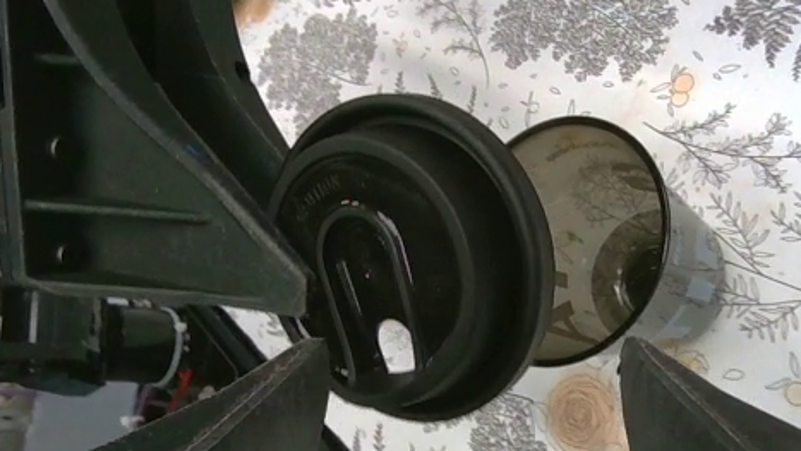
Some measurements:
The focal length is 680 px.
Input: Distance the end effector must still advance to draw even with the lidless black cup at (637,256)? Roughly is fine.
Output: 13 centimetres
Input: Which way is the lidless black cup at (637,256) from the fingertips, left or right, and how far? Roughly is fine.
Output: Right 7 centimetres
Input: Tell me the along-axis distance from the gripper's tips to the lid at (412,213). Roughly is fine.
Output: 3 centimetres
Input: Which way is the lid at (412,213) from the gripper, left or right?
Output: Left
